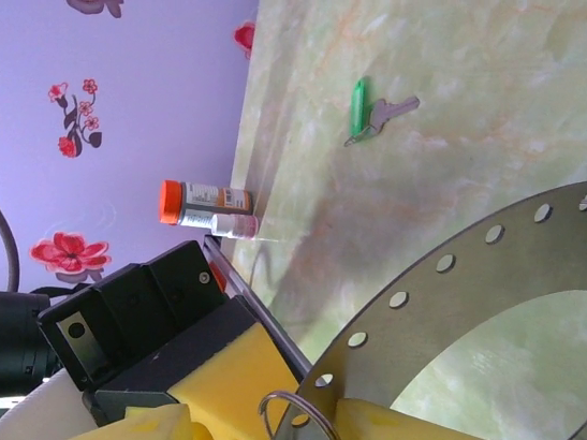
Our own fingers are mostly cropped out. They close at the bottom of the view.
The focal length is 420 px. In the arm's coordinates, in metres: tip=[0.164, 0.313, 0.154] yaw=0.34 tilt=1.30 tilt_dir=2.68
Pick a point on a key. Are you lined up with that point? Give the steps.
Key: pixel (379, 114)
Spot straight below the gripper: right of the image
Offset right in the image ~ -0.102 m
Offset up in the image ~ 0.194 m
Image right, in the arm's axes = (cos(yaw), sin(yaw)) = (cos(0.34), sin(0.34)) = (0.943, 0.333)
Image up, in the arm's axes = (-sin(yaw), cos(yaw)) = (-0.333, 0.943)
Move = offset right * image right + offset up * image up = -0.102 * (0.943, 0.333) + 0.194 * (-0.333, 0.943) = (-0.161, 0.149) m
Goal = tip + move = (0.164, 0.313) + (-0.161, 0.149) = (0.003, 0.462) m
Distance to move = sqrt((-0.161)**2 + 0.149**2) = 0.219 m
Lined up (within 0.02 m)? 0.219 >= 0.02, so no
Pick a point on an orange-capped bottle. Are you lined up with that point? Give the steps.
Orange-capped bottle: pixel (204, 204)
Spot straight below the gripper: right of the image
Offset right in the image ~ -0.343 m
Offset up in the image ~ 0.229 m
Image right, in the arm's axes = (cos(yaw), sin(yaw)) = (cos(0.34), sin(0.34)) = (0.943, 0.333)
Image up, in the arm's axes = (-sin(yaw), cos(yaw)) = (-0.333, 0.943)
Move = offset right * image right + offset up * image up = -0.343 * (0.943, 0.333) + 0.229 * (-0.333, 0.943) = (-0.400, 0.102) m
Goal = tip + move = (0.164, 0.313) + (-0.400, 0.102) = (-0.236, 0.415) m
Distance to move = sqrt((-0.400)**2 + 0.102**2) = 0.413 m
Lined up (within 0.02 m)? 0.413 >= 0.02, so no
